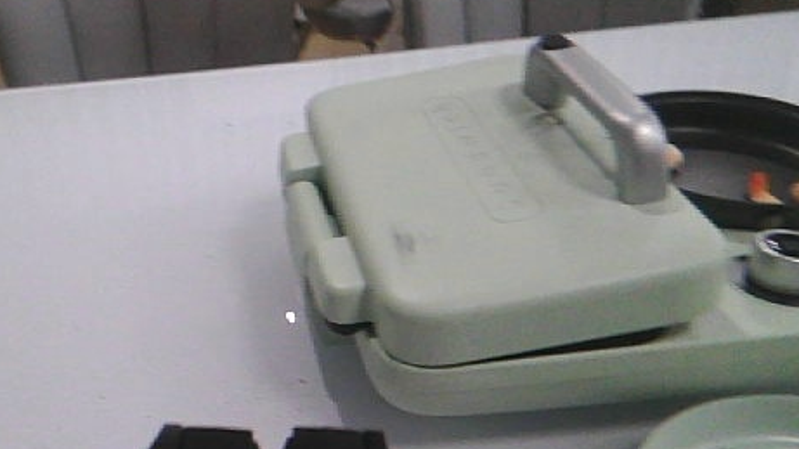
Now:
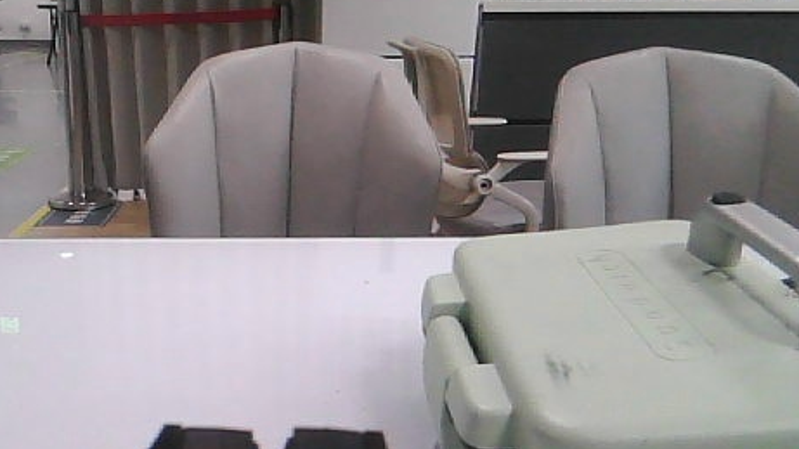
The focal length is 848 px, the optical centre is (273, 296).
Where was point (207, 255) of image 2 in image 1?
[60, 106]
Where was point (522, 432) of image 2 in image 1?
[375, 306]
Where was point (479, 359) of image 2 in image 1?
[335, 229]
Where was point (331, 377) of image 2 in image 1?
[201, 239]
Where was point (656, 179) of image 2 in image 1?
out of view
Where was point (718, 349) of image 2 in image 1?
[546, 205]
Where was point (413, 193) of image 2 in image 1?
out of view
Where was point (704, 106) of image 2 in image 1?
out of view
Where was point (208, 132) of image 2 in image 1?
out of view
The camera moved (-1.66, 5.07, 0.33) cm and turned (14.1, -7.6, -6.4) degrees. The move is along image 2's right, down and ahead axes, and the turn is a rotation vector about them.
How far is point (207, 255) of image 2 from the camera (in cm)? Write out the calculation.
Same point in image 1: (60, 106)
Lens distortion: small
Without the rotation = (60, 106) rotated by (-14.1, 7.6, 6.4) degrees = (191, 304)
Parallax in y = 304 - 255 = 49 px
Pixels from centre = 304 - 296 = 8 px
Depth = (focal length * move down - pixels from centre * move ahead) / parallax = (848 * 5.07 - 8 * 0.33) / 49 = (4299.36 - 2.64) / 49 = 4296.72 / 49 = 87.7 cm
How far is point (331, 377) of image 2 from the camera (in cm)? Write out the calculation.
Same point in image 1: (201, 239)
Lens distortion: small
Without the rotation = (201, 239) rotated by (-14.1, 7.6, 6.4) degrees = (309, 448)
Parallax in y = 448 - 377 = 71 px
Pixels from centre = 448 - 296 = 152 px
Depth = (focal length * move down - pixels from centre * move ahead) / parallax = (848 * 5.07 - 152 * 0.33) / 71 = (4299.36 - 50.16) / 71 = 4249.2 / 71 = 59.8 cm
